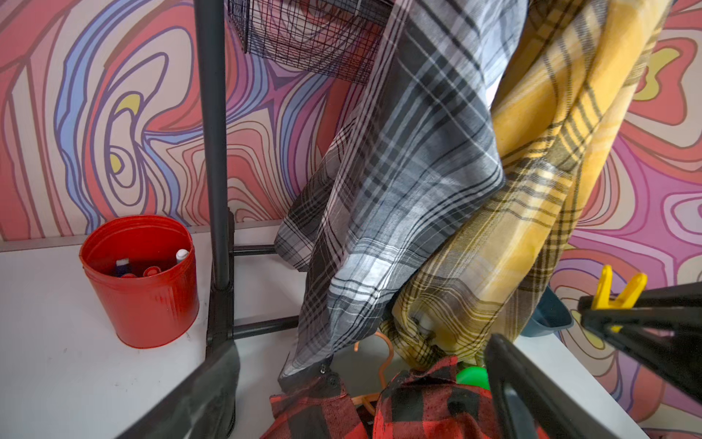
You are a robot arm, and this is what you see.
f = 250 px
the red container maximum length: 17.7 cm
